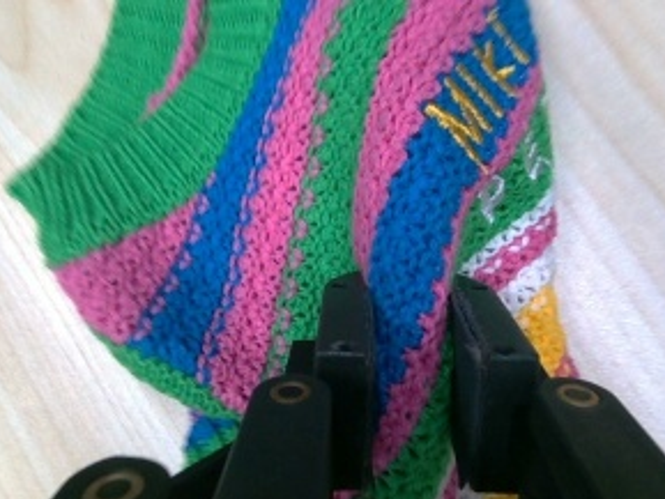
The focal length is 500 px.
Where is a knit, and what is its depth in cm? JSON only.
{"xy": [302, 143], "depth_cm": 10.6}
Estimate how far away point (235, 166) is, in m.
0.11
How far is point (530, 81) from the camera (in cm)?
10.0
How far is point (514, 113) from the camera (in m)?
0.10
